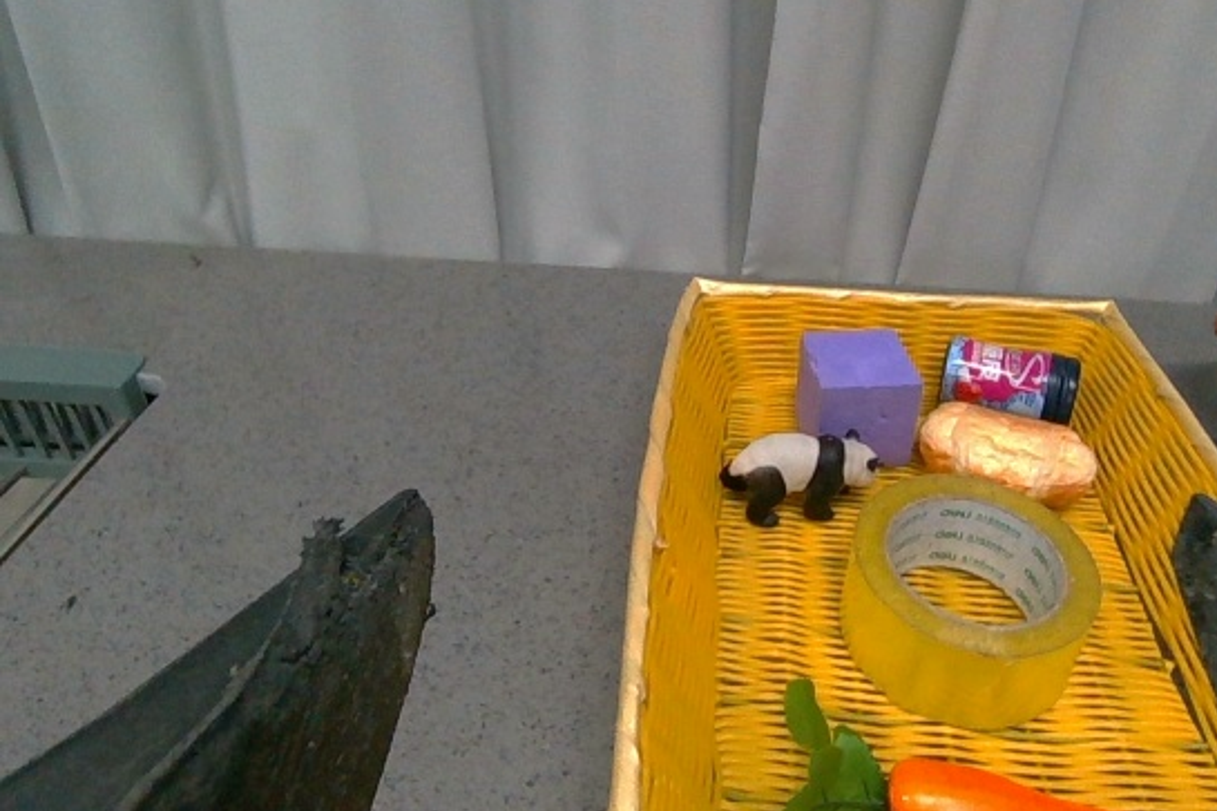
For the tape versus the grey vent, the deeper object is the grey vent.
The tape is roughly ten centimetres across.
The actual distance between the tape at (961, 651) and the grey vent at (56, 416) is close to fifty-eight centimetres.
